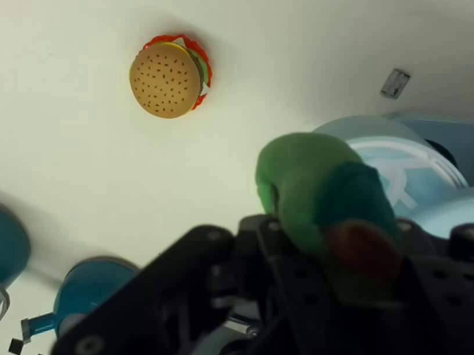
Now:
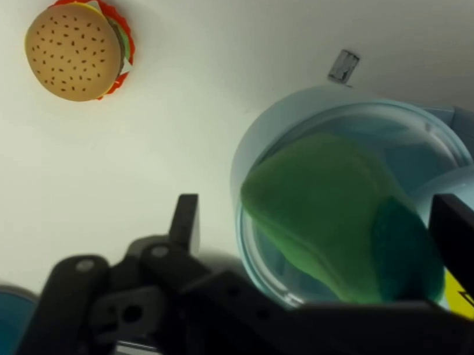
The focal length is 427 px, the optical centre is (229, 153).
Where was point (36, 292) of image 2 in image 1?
[136, 264]
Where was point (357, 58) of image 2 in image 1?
[408, 76]
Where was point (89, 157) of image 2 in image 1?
[177, 159]
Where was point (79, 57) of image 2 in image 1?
[168, 87]
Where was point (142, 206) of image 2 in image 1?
[219, 200]
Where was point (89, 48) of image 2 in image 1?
[176, 79]
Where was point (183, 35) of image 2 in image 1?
[252, 60]
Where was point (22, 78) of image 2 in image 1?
[127, 97]
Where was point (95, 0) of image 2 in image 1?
[181, 37]
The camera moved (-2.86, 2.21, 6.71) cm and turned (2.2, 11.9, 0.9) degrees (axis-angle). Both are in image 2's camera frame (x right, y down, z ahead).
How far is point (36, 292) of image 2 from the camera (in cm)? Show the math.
Match in image 1: (136, 264)
Lens distortion: small
Corrected for the turn = (136, 264) rotated by (-2.2, -11.9, -0.9) degrees = (38, 293)
Shift in x = 38 - 36 = 2 px, too small to triangulate
Depth ≈ 41.3 cm
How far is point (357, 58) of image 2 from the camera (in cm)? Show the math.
Match in image 1: (408, 76)
Lens distortion: small
Corrected for the turn = (408, 76) rotated by (-2.2, -11.9, -0.9) degrees = (309, 95)
Shift in x = 309 - 357 = -48 px
Pixels from centre = 309 - 229 = 80 px
Depth = (focal length × move right - pixels from centre × move ahead) / shift = (427 × (-2.86) - 80 × 6.71) / (-48) = (-1221.22 - 536.8) / (-48) = -1758.02 / (-48) = 36.6 cm
